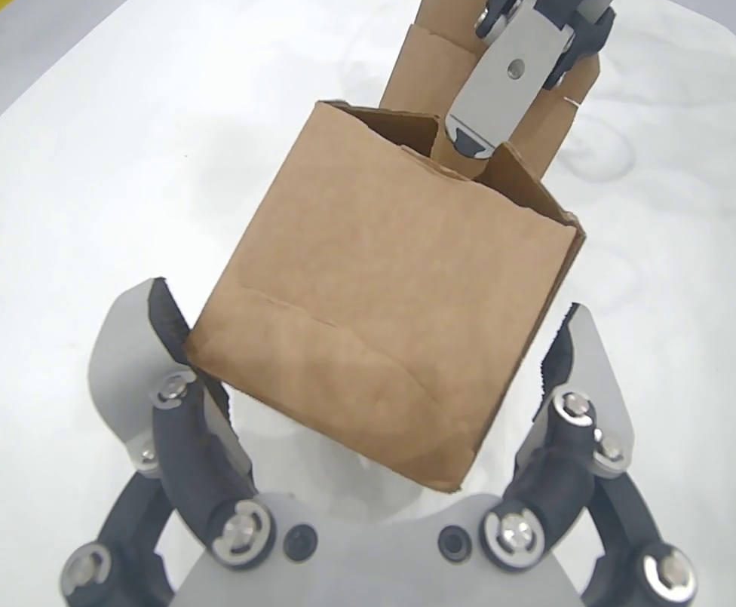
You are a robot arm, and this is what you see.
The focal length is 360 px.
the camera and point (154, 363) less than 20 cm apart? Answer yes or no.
Yes

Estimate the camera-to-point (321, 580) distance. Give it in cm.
5.5 cm

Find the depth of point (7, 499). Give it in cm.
14.5 cm

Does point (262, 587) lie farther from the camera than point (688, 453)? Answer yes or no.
No

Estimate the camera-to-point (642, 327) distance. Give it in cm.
20.5 cm

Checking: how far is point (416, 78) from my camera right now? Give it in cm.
16.4 cm

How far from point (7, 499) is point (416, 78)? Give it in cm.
25.7 cm

